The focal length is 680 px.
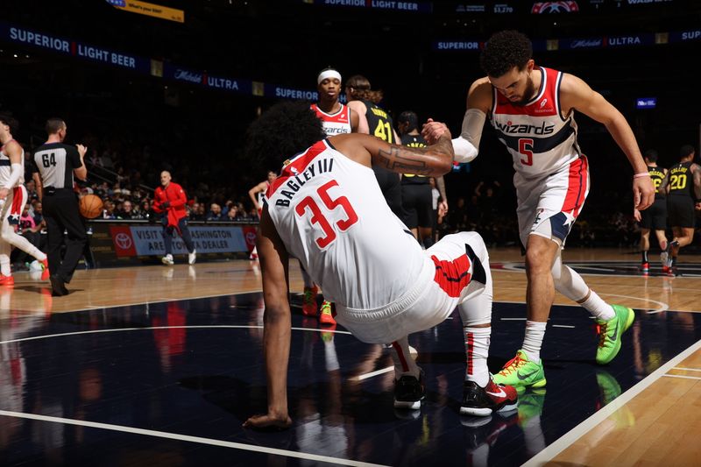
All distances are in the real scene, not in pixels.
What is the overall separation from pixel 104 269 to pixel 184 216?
6.57 ft

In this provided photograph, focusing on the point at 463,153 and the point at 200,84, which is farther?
the point at 200,84

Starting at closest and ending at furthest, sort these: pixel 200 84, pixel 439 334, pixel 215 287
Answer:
1. pixel 439 334
2. pixel 215 287
3. pixel 200 84

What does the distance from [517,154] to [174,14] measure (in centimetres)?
2158

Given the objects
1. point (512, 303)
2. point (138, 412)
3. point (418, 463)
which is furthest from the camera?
point (512, 303)

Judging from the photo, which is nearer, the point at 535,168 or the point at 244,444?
the point at 244,444

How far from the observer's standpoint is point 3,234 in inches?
357

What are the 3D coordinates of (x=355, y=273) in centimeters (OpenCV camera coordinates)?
(2, 15, 252)

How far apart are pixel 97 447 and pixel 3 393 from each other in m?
1.09

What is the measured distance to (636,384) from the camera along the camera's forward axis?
3.42 metres

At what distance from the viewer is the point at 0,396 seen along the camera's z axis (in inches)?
125

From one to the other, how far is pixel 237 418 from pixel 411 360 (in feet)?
2.65

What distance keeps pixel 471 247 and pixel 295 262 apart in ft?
38.3

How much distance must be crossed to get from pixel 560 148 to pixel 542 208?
0.34 meters

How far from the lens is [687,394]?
3.21m

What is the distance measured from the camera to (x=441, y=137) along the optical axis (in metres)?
2.88

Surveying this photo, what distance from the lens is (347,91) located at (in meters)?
5.68

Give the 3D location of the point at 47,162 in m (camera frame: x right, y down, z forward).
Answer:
(-3.38, -0.79, 7.62)

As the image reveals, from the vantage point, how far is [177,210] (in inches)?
535

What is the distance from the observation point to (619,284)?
9047 millimetres

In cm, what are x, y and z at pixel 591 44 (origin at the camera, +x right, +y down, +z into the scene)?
(1033, -813, 2930)

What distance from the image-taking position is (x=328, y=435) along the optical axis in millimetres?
2600

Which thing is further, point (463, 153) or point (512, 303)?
point (512, 303)
